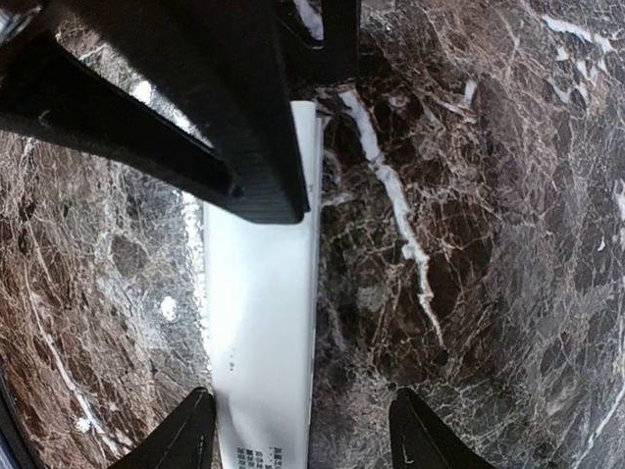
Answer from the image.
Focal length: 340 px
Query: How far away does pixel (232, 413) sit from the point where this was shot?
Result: It's about 0.089 m away.
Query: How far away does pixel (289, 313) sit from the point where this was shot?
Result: It's about 0.083 m away.
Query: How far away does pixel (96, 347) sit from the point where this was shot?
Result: It's about 0.121 m away.
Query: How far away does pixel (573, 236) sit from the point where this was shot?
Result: It's about 0.101 m away.
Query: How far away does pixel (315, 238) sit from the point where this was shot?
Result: It's about 0.082 m away.
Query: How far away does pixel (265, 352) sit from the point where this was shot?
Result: It's about 0.085 m away.
